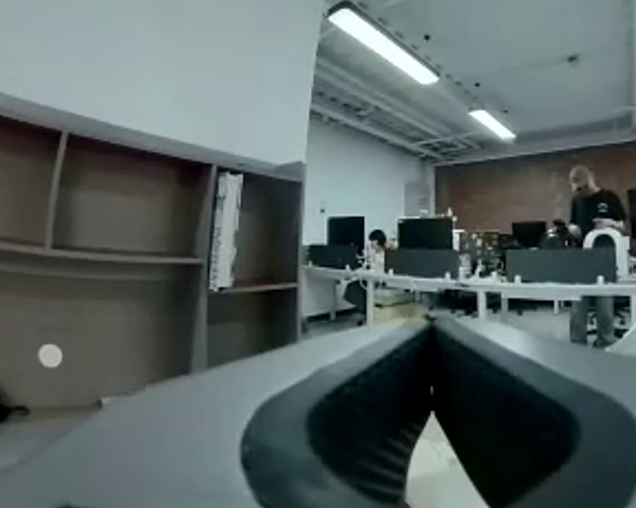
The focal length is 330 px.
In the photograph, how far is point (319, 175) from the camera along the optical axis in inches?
186.03

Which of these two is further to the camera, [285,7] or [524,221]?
[524,221]

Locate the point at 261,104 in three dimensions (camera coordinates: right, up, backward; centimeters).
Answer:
(-18.5, 42.7, -94.8)

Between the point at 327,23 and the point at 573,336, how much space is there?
3.474 metres

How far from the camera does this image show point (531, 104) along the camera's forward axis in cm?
354.0

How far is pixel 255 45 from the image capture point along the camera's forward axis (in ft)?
2.962

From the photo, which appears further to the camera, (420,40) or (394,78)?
(394,78)

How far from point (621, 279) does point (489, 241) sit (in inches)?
47.27

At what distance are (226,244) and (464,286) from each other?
2.387m

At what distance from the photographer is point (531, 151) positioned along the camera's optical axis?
14.535ft

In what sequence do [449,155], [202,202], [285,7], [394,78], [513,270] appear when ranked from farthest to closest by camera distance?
[449,155] > [394,78] > [513,270] > [285,7] > [202,202]

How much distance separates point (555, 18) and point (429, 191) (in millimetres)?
3988

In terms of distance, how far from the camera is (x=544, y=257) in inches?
84.50

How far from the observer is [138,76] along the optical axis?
2.356 feet

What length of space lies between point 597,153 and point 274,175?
5.404 metres

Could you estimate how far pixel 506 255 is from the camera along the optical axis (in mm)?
2394

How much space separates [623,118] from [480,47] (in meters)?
3.153

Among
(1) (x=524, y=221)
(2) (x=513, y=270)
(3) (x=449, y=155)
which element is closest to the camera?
(2) (x=513, y=270)

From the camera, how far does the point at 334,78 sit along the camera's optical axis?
323.8 cm

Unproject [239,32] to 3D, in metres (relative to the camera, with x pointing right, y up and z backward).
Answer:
(-0.270, 0.623, -0.862)

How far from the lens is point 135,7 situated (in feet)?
2.209

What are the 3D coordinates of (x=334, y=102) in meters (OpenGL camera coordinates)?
(0.152, 2.055, -4.323)

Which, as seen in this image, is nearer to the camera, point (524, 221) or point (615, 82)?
point (615, 82)
